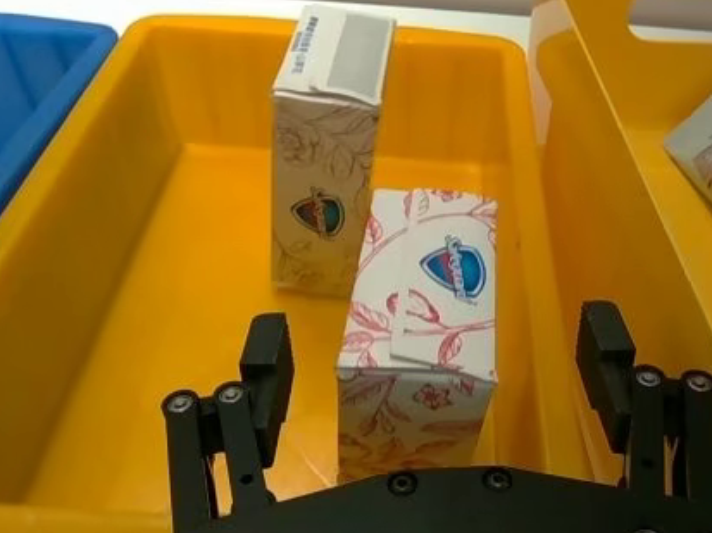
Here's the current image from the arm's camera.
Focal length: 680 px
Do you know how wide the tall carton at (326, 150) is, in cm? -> 3.3 cm
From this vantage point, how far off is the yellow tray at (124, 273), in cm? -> 28.5 cm
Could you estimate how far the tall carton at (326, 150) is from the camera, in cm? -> 22.5 cm
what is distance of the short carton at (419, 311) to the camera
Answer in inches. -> 5.9 in
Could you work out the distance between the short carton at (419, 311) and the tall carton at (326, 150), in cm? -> 9.4 cm
